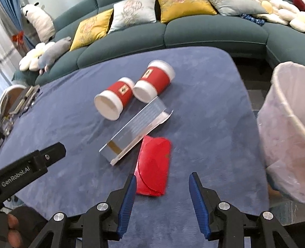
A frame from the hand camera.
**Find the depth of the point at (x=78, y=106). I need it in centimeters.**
42.7 cm

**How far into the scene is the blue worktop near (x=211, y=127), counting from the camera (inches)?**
10.1 in

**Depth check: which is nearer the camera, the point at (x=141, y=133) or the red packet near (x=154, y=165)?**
the red packet near (x=154, y=165)

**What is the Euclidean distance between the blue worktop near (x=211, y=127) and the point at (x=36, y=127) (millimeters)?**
576 mm

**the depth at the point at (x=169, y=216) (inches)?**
7.2 in

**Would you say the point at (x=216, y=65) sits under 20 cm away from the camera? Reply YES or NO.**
NO

